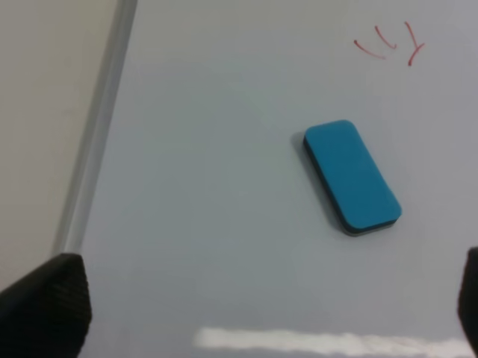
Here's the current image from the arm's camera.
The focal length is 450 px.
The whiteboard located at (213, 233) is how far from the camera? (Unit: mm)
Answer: 380 mm
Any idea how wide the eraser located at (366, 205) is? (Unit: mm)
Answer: 51 mm
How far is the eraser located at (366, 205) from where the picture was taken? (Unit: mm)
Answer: 380 mm
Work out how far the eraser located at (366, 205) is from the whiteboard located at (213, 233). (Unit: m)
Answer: 0.130 m
